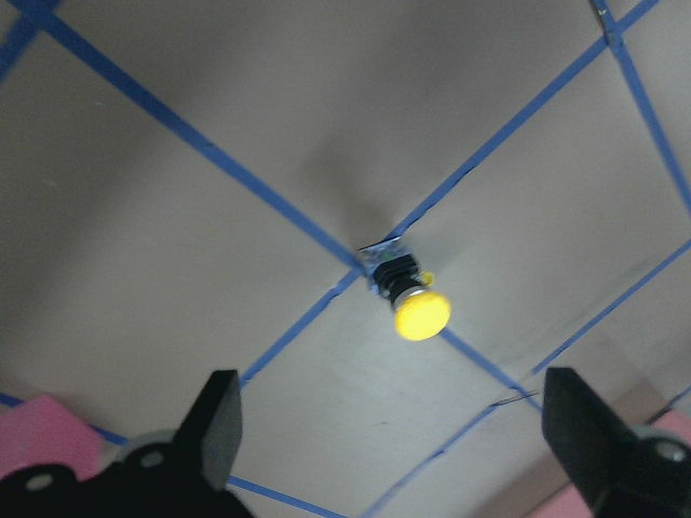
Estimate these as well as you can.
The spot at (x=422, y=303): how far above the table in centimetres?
Its height is 7.5 centimeters.

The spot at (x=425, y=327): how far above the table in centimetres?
It's 7.8 centimeters up.

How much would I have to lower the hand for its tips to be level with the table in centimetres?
I'd estimate 19.8 centimeters.

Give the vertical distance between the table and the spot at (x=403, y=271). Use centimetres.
It's 3.0 centimeters up.

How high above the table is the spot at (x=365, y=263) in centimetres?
Its height is 0.0 centimeters.

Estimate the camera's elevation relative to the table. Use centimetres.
It's 30.4 centimeters up.

